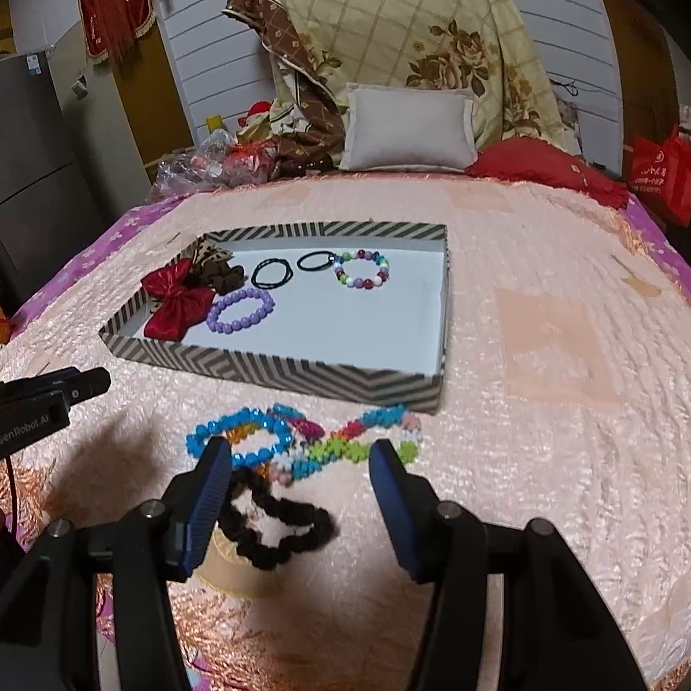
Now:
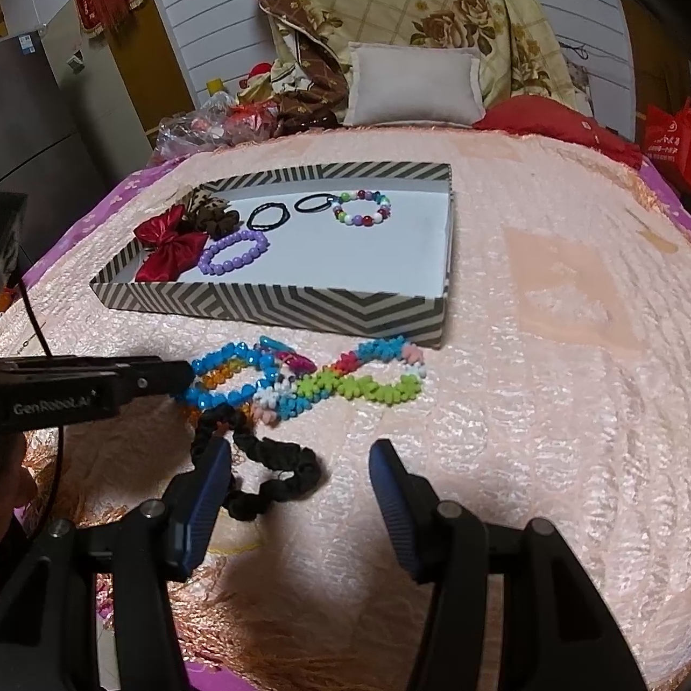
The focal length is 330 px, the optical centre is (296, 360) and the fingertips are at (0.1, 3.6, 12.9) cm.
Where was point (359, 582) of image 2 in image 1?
[368, 617]
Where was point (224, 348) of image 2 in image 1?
[240, 412]
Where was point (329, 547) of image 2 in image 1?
[341, 590]
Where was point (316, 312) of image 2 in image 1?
[325, 383]
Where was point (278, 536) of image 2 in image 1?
[297, 584]
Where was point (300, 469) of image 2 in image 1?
[316, 527]
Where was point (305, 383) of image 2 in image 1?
[317, 449]
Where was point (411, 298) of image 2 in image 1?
[412, 375]
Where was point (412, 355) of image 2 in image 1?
[411, 423]
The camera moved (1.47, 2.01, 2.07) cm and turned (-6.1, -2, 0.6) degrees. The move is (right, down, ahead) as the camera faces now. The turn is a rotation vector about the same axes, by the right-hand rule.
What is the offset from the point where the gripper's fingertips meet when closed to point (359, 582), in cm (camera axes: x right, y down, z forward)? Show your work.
In image 1: (368, 617)
Lens distortion: too large to triangulate
Depth ~ 11.2 cm
Right of the camera ~ 2.6 cm
Down from the camera ~ 9.2 cm
From the fingertips = (right, down, depth) - fingertips = (2.6, 9.2, 11.2) - (0.1, 3.6, 12.9) = (2.5, 5.6, -1.7) cm
Between the fingers? no
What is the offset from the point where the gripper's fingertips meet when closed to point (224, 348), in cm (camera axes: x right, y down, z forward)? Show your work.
In image 1: (240, 412)
Lens distortion: small
Without the rotation = (240, 412) rotated by (6.1, 2, -0.6) degrees = (253, 377)
Disparity in x = 253 - 224 = 29 px
Pixels from centre = 253 - 296 = -43 px
Depth = (focal length * move right - pixels from centre * move ahead) / disparity = (330 * 1.47 - (-43) * 2.07) / 29 = (485.1 - (-89.01)) / 29 = 574.11 / 29 = 19.8 cm
Right of the camera = (x - centre x) * depth / focal length = (224 - 296) * 19.8 / 330 = -4.3 cm
Down from the camera = (y - centre y) * depth / focal length = (348 - 360) * 19.8 / 330 = -0.7 cm
From the fingertips = (right, down, depth) - fingertips = (-4.3, -0.7, 19.8) - (0.1, 3.6, 12.9) = (-4.4, -4.3, 6.9) cm
Between the fingers? no
